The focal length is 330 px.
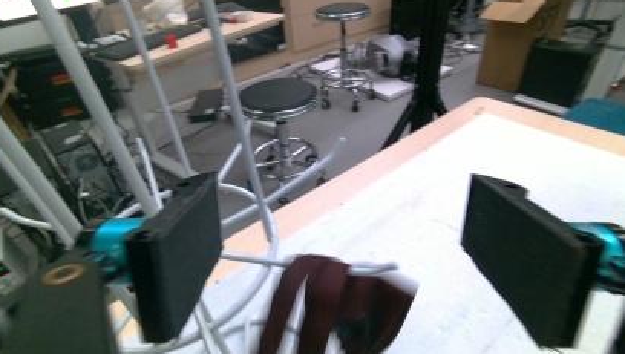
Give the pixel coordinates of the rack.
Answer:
(235,109)

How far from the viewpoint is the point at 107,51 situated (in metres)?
1.240

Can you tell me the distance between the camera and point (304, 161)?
1.670 metres

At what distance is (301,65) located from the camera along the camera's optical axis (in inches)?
117.09

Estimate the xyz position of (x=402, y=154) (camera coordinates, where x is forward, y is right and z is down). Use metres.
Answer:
(0.606, 0.163, -0.042)

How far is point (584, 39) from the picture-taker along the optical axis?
2.965m

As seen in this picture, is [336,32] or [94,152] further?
[336,32]

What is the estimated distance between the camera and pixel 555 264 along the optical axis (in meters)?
0.066

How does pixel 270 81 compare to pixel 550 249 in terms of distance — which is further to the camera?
pixel 270 81

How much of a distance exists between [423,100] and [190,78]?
1.240m

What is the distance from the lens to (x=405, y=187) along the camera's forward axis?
19.95 inches

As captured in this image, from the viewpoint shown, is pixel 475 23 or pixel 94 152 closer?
pixel 94 152

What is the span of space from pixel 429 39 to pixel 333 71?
4.371 ft

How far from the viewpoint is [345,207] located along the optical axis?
1.577 feet

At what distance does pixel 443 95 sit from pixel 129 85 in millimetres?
1925

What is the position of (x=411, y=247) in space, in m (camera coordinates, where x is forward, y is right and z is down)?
(0.415, 0.123, 0.088)

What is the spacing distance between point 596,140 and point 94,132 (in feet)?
8.101

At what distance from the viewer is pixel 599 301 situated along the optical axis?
0.342 m
